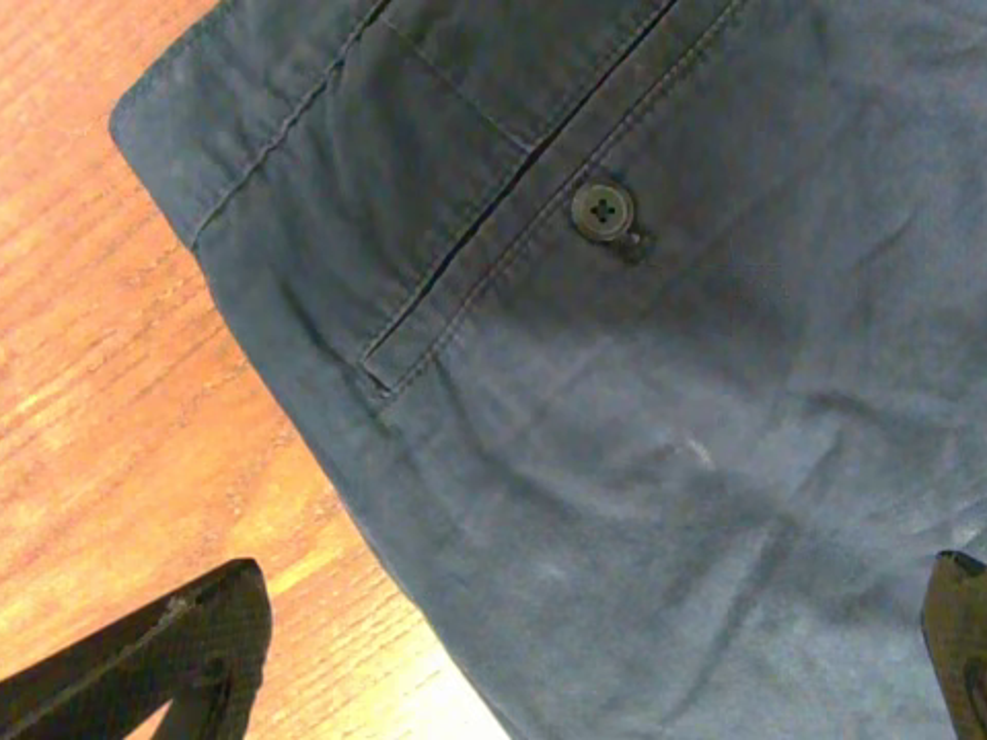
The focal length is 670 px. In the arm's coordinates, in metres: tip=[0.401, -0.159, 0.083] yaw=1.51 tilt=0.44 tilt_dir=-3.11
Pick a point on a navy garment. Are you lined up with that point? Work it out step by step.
Navy garment: pixel (663, 445)
Going straight down, the gripper lands at: (603, 510)
Offset right in the picture ≈ 0.015 m
Offset up in the picture ≈ 0.017 m
Picture right, in the arm's axes = (cos(yaw), sin(yaw)) = (cos(1.51), sin(1.51)) = (0.061, 0.998)
Picture up, in the arm's axes = (-sin(yaw), cos(yaw)) = (-0.998, 0.061)
Move = offset right * picture right + offset up * picture up = 0.015 * (0.061, 0.998) + 0.017 * (-0.998, 0.061) = (-0.016, 0.016) m
New position = tip + move = (0.401, -0.159) + (-0.016, 0.016) = (0.385, -0.143) m
Length of the move = sqrt((-0.016)^2 + 0.016^2) = 0.023 m
Lined up (within 0.02 m)? 0.023 >= 0.02, so no
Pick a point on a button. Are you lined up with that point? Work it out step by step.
Button: pixel (603, 202)
Going straight down, the gripper lands at: (603, 510)
Offset right in the picture ≈ -0.001 m
Offset up in the picture ≈ 0.077 m
Picture right, in the arm's axes = (cos(yaw), sin(yaw)) = (cos(1.51), sin(1.51)) = (0.061, 0.998)
Picture up, in the arm's axes = (-sin(yaw), cos(yaw)) = (-0.998, 0.061)
Move = offset right * picture right + offset up * picture up = -0.001 * (0.061, 0.998) + 0.077 * (-0.998, 0.061) = (-0.077, 0.004) m
New position = tip + move = (0.401, -0.159) + (-0.077, 0.004) = (0.324, -0.155) m
Length of the move = sqrt((-0.077)^2 + 0.004^2) = 0.077 m
Lined up (within 0.02 m)? 0.077 >= 0.02, so no
